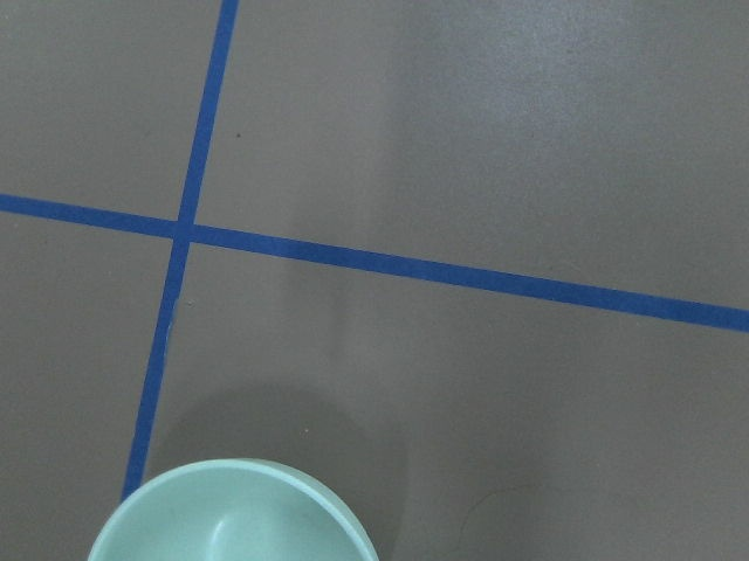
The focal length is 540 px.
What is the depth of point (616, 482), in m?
0.251
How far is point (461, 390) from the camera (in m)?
0.265
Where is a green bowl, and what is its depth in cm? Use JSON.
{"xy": [214, 508], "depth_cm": 26.5}
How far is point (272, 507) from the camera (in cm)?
26.7
